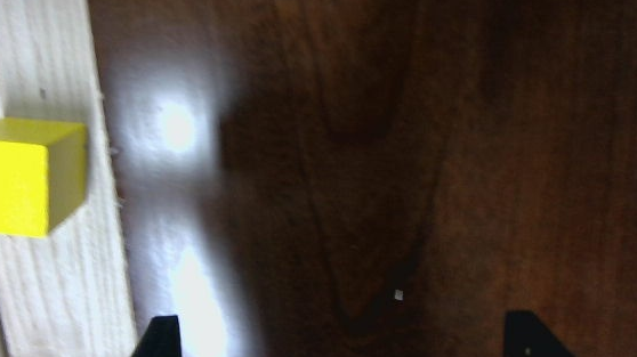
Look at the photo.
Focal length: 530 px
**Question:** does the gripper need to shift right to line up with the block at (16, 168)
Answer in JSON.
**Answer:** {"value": false}

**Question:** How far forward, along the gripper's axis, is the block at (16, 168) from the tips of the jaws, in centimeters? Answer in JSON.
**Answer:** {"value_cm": 10.7}

